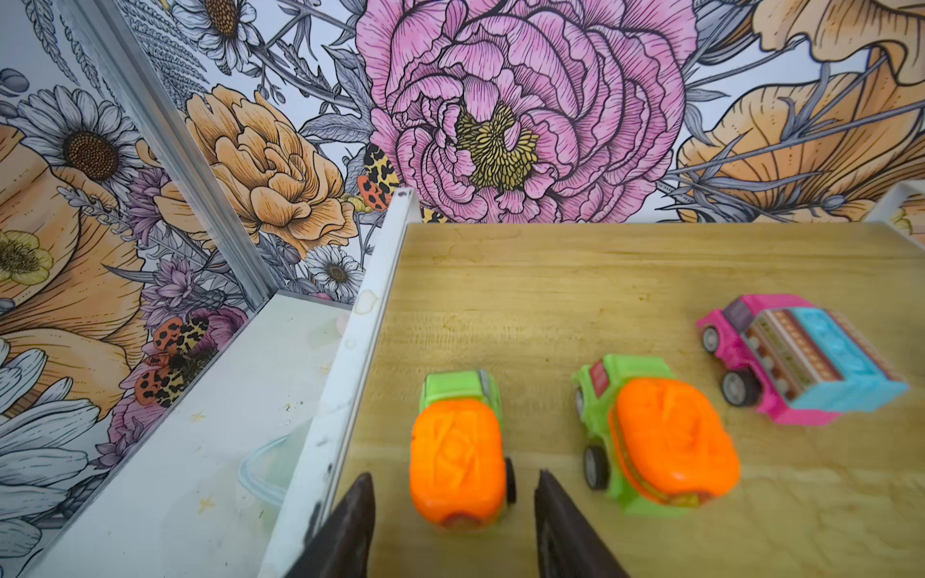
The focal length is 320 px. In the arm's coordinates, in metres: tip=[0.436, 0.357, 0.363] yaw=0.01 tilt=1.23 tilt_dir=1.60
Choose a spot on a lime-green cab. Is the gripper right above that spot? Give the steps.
Lime-green cab: at (455, 387)
Going straight down, the gripper lands at: (450, 490)
Error right in the image ≈ 0.002 m
Error up in the image ≈ 0.025 m
Image right, in the arm's axes = (cos(yaw), sin(yaw)) = (cos(0.01), sin(0.01)) = (1.000, 0.010)
Image up, in the arm's axes = (-sin(yaw), cos(yaw)) = (-0.010, 1.000)
Move = error right × image right + error up × image up = 0.002 × (1.000, 0.010) + 0.025 × (-0.010, 1.000) = (0.002, 0.025) m
Target = tip + move = (0.436, 0.357) + (0.002, 0.025) = (0.438, 0.382) m
Distance to move = √(0.002² + 0.025²) = 0.025 m
Lined up (within 0.02 m)? 0.025 ≥ 0.02, so no
